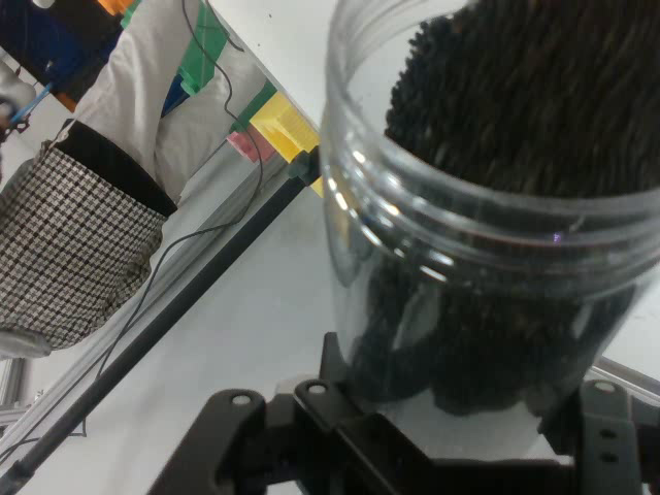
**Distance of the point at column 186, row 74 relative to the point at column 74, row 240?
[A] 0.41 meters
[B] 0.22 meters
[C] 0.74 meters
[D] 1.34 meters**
[C] 0.74 meters

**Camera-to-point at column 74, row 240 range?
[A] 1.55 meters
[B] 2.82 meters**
[A] 1.55 meters

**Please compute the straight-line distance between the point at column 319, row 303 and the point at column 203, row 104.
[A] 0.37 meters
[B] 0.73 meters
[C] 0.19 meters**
[B] 0.73 meters

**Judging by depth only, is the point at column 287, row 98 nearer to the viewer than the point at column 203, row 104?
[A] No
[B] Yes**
[B] Yes

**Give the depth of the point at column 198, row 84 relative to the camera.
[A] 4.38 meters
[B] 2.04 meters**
[B] 2.04 meters

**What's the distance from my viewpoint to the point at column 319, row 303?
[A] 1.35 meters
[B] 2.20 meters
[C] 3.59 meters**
[A] 1.35 meters

